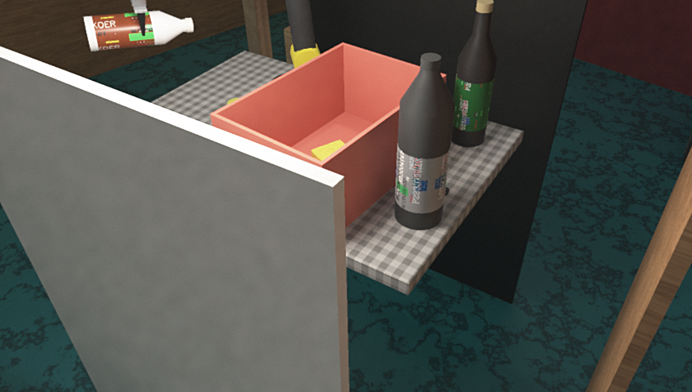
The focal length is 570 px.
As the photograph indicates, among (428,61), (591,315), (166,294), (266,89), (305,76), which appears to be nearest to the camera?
(428,61)

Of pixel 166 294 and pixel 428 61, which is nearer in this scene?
pixel 428 61

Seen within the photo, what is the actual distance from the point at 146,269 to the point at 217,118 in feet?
0.940

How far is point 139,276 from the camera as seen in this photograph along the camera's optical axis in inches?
37.99

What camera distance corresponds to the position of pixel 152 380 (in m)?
1.248

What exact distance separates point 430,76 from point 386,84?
1.195 ft

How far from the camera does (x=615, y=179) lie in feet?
8.302

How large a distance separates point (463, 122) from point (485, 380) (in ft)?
3.064

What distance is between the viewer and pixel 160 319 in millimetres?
1019

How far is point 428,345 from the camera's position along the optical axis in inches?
73.05

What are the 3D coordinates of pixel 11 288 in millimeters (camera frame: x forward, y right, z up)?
(2081, -1226, -339)

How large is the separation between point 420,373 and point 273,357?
1039mm

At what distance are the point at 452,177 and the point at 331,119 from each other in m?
0.331

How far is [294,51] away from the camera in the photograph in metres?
1.303

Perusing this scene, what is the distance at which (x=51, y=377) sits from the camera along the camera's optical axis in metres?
1.784

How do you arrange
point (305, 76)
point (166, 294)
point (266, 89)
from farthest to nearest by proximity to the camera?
point (305, 76)
point (266, 89)
point (166, 294)

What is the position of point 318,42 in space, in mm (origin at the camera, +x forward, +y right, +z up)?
(1831, -88, 495)

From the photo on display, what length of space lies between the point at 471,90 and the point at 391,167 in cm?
23.5

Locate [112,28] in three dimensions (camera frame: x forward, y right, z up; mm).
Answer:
(1156, -476, 341)

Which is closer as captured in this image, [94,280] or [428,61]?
[428,61]

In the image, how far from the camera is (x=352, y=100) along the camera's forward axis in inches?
51.31

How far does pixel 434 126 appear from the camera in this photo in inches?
34.70
